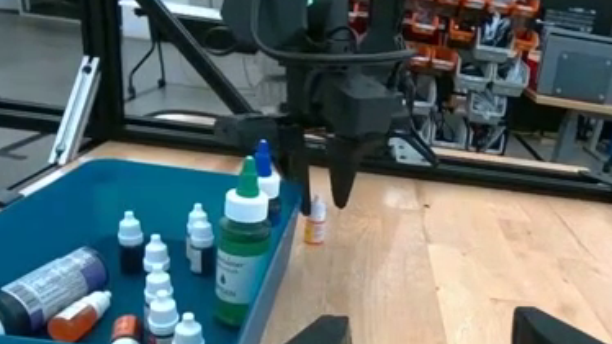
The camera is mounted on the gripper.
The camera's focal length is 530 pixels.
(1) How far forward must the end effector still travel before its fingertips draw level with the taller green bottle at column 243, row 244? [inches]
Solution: 9.0 in
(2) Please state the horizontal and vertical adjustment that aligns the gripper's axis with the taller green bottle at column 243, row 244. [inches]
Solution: 4.1 in left and 2.8 in down
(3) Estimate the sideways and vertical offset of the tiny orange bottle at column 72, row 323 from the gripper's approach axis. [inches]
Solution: 7.8 in left and 4.1 in down
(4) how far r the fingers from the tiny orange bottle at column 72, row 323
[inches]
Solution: 11.5 in
